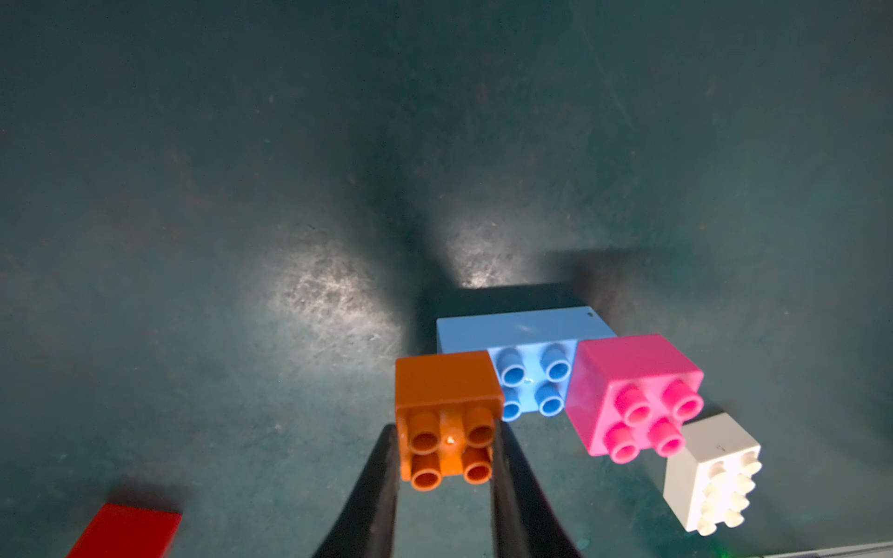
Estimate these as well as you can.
### Could you tell me the width of the orange brick at column 448, row 396?
28 millimeters

### Give the depth of the blue brick at column 528, row 342 relative to the camera.
107 millimeters

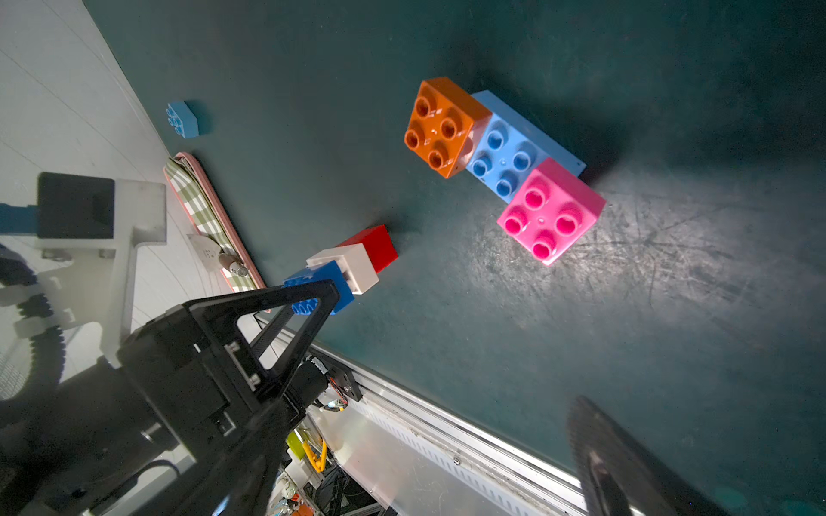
### Could you tell me the width of the pink brick at column 555, row 208?
32 millimeters

### Give the depth of the pink brick at column 555, row 208 relative to the camera.
124 millimeters

